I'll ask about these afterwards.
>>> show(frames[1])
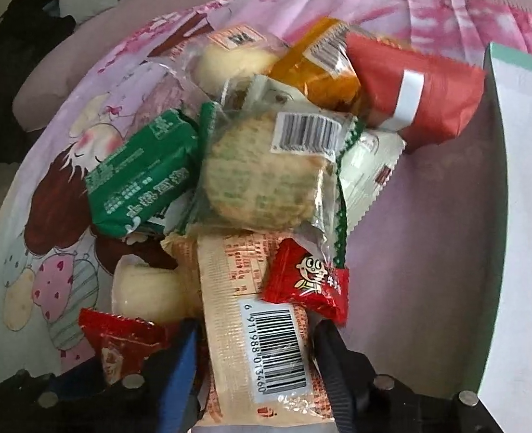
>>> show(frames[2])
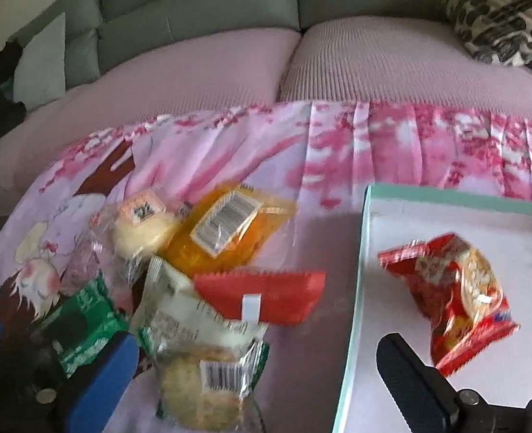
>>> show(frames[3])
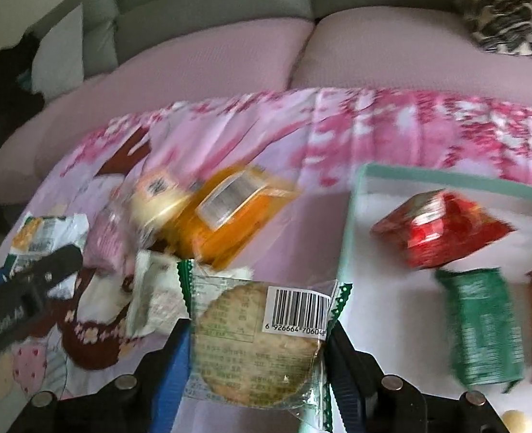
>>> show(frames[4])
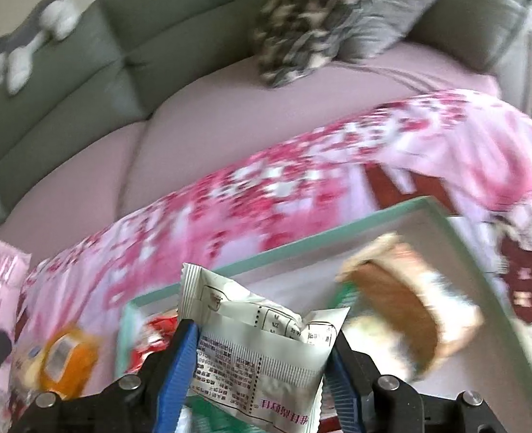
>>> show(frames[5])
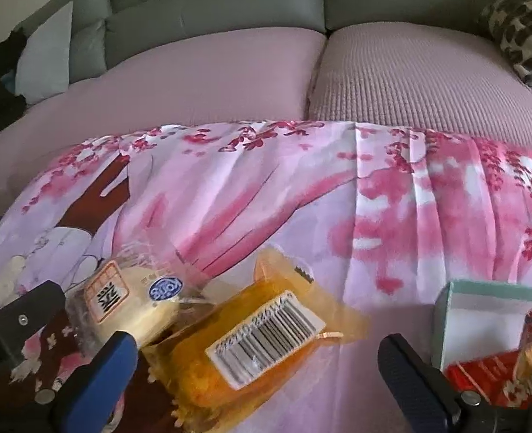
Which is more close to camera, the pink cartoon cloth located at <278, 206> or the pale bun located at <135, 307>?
Pretty sure it's the pale bun.
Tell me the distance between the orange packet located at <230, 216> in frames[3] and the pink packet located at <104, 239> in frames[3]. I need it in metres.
My estimate is 0.124 metres.
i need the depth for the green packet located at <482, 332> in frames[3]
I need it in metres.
0.122 metres or so.
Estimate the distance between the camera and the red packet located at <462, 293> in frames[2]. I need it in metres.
It's about 0.118 metres away.
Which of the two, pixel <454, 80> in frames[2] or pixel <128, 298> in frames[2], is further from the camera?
That's pixel <454, 80> in frames[2].
